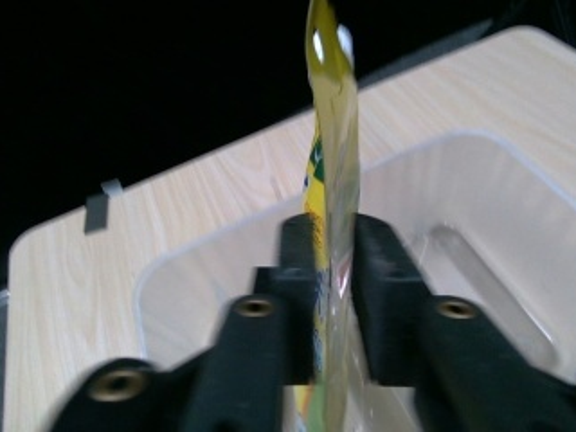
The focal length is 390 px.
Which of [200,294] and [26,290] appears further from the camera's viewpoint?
[26,290]

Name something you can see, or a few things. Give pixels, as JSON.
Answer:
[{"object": "pouch", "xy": [333, 135]}]

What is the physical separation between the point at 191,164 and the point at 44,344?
0.664 feet

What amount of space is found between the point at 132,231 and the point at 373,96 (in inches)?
10.96

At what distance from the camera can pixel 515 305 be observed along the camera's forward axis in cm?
26.6

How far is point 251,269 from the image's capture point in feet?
0.855

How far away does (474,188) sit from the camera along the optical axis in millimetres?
266

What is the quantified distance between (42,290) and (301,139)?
27.2 centimetres

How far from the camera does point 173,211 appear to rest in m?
0.368

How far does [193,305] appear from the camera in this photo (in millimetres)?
259

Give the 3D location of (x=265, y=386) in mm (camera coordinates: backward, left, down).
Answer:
(-53, 3, 23)

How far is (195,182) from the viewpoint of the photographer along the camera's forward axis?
15.12 inches

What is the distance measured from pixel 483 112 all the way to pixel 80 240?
403 mm

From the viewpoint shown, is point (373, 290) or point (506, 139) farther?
point (506, 139)

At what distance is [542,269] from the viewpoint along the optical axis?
0.785ft

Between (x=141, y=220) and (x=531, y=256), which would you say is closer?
(x=531, y=256)

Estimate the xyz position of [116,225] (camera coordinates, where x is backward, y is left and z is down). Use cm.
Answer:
(-36.8, 16.1, 0.9)

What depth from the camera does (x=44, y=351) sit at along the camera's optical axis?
1.002 feet
